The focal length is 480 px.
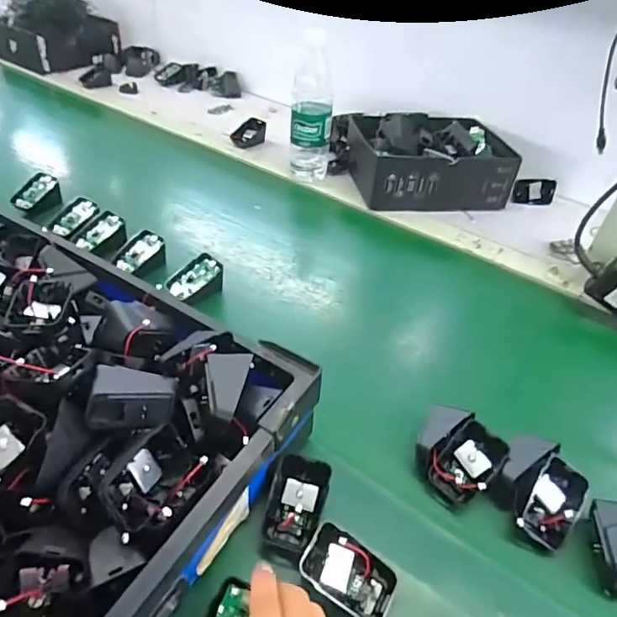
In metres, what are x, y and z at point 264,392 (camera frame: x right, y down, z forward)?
(-0.037, 0.071, 0.406)

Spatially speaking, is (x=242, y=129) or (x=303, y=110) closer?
(x=303, y=110)

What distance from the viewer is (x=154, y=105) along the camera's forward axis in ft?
3.557

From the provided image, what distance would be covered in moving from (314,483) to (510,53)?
3.128 ft

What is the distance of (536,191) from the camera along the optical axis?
84.9 cm

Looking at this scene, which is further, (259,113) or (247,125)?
(259,113)

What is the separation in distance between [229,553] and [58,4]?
1.363m

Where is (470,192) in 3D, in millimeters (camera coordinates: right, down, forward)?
(263, -188, 788)

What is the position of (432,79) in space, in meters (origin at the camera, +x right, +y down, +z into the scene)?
(0.274, -0.506, 1.069)

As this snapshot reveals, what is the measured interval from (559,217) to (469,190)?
6.69 inches

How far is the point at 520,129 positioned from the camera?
3.266ft

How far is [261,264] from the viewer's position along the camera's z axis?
663 millimetres

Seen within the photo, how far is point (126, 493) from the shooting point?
0.331 metres

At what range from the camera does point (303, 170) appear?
85.2cm

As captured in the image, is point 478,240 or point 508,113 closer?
point 478,240

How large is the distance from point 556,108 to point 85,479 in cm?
100.6

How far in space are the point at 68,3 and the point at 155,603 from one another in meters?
1.399

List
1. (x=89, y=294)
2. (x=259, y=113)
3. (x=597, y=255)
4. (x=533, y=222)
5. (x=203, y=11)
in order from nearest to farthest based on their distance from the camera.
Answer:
(x=89, y=294) < (x=597, y=255) < (x=533, y=222) < (x=259, y=113) < (x=203, y=11)

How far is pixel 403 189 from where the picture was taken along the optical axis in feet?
2.488

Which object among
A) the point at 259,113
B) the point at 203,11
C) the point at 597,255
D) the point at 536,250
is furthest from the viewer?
the point at 203,11

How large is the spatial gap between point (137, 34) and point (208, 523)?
53.31 inches

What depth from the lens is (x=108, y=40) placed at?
126.5cm

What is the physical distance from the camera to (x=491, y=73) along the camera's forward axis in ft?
3.291
